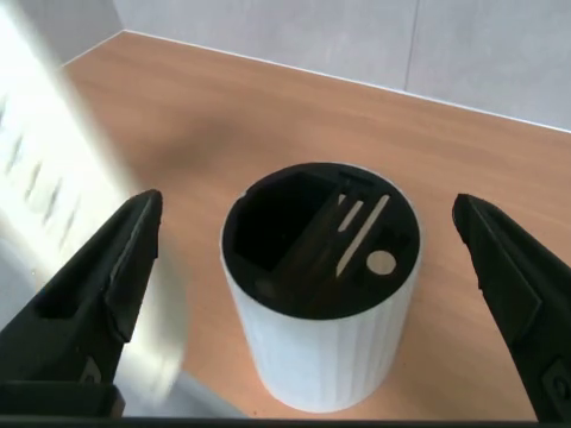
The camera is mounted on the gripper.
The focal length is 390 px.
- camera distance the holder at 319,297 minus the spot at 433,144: -39.7 centimeters.
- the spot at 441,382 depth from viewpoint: 39.9 centimeters.
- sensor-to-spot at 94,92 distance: 89.1 centimeters.
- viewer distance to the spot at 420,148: 65.5 centimeters.
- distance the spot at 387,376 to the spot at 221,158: 45.5 centimeters.
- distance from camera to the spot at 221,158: 69.9 centimeters.
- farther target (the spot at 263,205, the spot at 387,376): The spot at 387,376.
